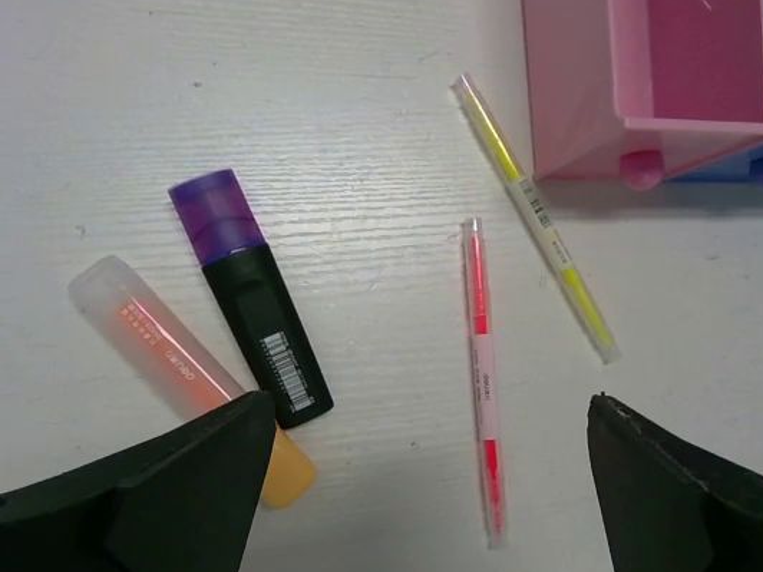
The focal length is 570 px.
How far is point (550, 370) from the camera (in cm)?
27.6
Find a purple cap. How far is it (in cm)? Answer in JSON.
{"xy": [218, 218], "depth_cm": 21.6}
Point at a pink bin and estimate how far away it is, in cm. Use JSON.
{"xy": [646, 80], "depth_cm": 28.7}
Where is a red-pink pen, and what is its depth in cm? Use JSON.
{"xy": [484, 383], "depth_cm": 26.3}
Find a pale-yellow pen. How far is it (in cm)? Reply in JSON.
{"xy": [534, 215], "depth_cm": 26.6}
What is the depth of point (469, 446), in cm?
26.4
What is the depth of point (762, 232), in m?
0.314
